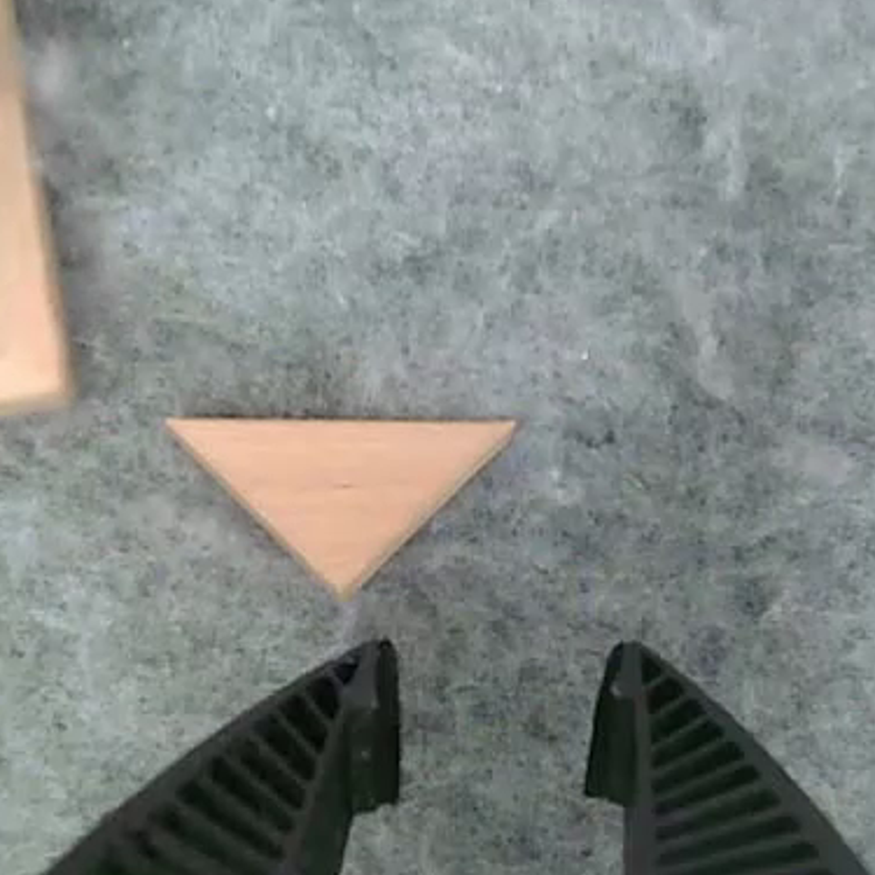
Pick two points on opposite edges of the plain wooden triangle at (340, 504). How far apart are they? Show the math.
Physical size ≈ 2.4 cm
Edges: (340, 418), (340, 593)
Size in pixels = 593 - 418 = 175 px
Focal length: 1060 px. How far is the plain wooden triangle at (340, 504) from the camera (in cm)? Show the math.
Depth = focal length × physical size / size in pixels = 1060 × 2.4 / 175 = 14.5 cm
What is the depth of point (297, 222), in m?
0.16
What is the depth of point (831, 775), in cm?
15.8
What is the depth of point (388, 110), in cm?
16.5
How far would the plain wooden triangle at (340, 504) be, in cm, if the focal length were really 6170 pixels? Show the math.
Depth = focal length × physical size / size in pixels = 6170 × 2.4 / 175 = 84.6 cm
